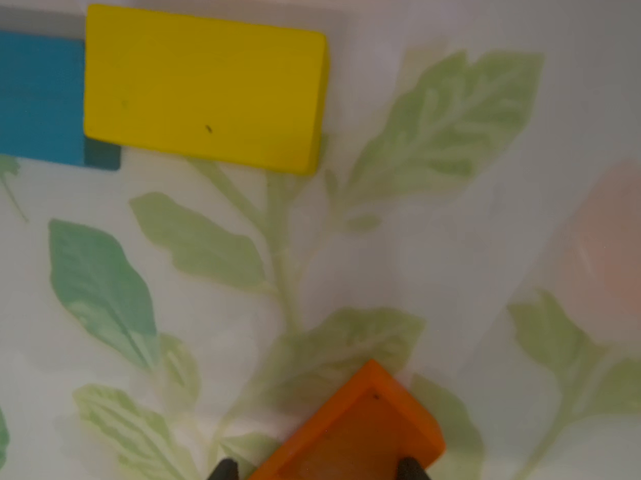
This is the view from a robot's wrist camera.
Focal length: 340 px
Operator: Estimate how far from the lens the orange block at pixel <339, 458> is.
A. 9.0 cm B. 6.1 cm
Robot: A
Operator: From pixel <130, 414>, how far is the orange block at pixel <339, 458>?
A. 2.0 cm B. 1.0 cm C. 3.8 cm D. 7.5 cm
Robot: D
Operator: Roughly how far is pixel <521, 358> from pixel <316, 433> in the actual scene?
A. 12.2 cm B. 23.8 cm C. 6.3 cm D. 3.2 cm
Robot: C
Operator: Depth reading at pixel <521, 358>?
A. 21.3 cm B. 9.9 cm C. 45.6 cm D. 4.6 cm
Robot: B
Operator: what depth is pixel <316, 433> at
A. 19.3 cm B. 40.6 cm C. 9.2 cm
Robot: C
